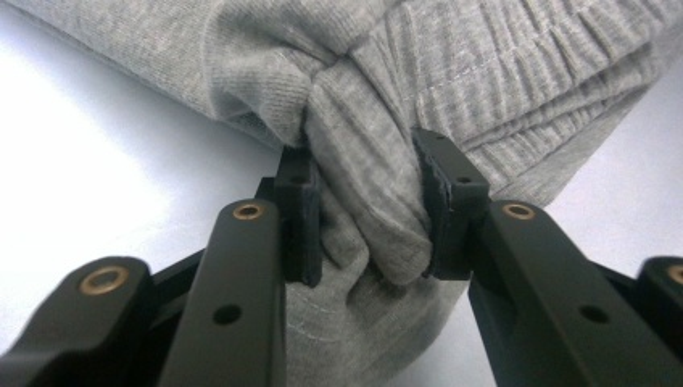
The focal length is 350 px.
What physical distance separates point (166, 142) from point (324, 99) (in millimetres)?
61

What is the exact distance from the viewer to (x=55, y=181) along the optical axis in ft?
0.32

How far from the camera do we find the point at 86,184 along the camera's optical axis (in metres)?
0.10

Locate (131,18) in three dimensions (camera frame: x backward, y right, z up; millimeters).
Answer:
(-91, -55, 46)

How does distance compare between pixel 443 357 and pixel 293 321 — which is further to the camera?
pixel 443 357

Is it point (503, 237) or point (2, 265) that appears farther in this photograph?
point (2, 265)

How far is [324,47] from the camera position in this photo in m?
0.07

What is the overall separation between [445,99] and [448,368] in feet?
0.25

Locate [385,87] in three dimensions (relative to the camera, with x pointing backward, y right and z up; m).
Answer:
(-0.076, 0.010, 0.023)

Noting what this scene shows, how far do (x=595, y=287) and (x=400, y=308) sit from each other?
0.04m

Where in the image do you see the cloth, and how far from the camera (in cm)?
(366, 210), 7.4 cm

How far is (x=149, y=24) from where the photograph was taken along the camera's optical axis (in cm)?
9.1

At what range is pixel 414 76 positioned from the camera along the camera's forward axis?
0.09 metres

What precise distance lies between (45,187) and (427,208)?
0.339ft

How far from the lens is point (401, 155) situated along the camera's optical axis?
7.7 centimetres

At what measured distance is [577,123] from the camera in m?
0.10

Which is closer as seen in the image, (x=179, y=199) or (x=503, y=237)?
(x=503, y=237)

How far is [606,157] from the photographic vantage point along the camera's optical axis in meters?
0.14
